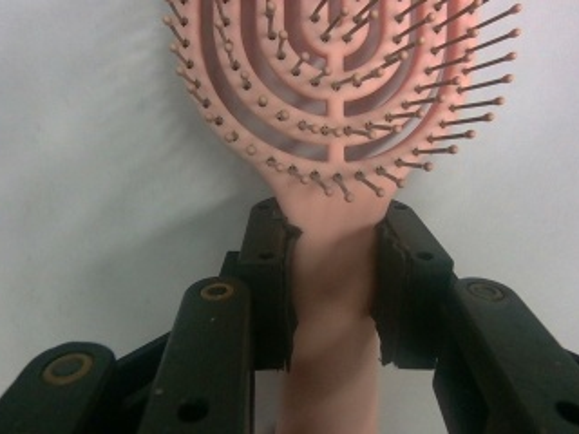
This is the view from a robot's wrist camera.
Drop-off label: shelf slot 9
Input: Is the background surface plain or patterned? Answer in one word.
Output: Plain
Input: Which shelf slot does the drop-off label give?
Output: The label gives shelf slot 9.
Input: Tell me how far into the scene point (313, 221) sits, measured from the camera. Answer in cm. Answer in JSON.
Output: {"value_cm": 8.1}
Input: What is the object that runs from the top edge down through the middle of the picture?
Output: It is a pink hairbrush.
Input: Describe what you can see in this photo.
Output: A pink hairbrush with an open, looped head and thin bristles with rounded tips is in the middle of the view. Two dark gripper jaws are on either side of its handle. Behind it is a pale, plain surface with soft shadows.
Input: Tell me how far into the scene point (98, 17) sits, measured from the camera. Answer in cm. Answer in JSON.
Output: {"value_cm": 9.5}
